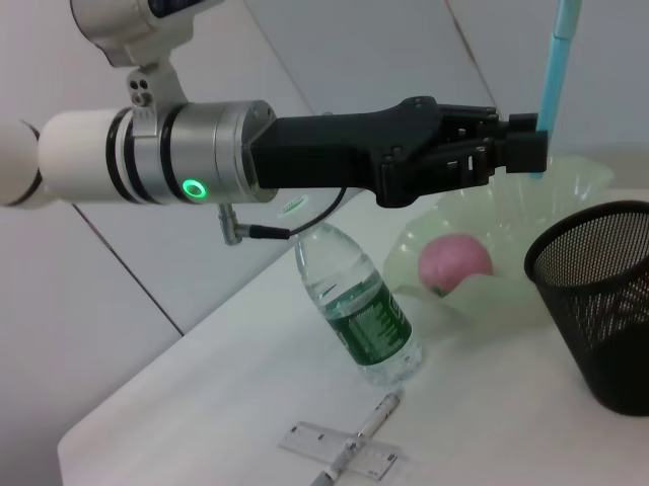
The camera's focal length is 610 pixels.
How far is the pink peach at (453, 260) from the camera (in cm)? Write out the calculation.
Actual size ≈ 6.4 cm
Opposite edges: (420, 275), (484, 247)
Size in the image = sqrt((484 - 420)^2 + (275 - 247)^2) = 70 px
Depth = focal length * actual size / size in the image = 610 * 6.4 / 70 = 55.8 cm
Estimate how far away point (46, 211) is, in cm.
84.0
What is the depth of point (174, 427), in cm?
69.3
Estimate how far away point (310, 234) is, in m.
0.50
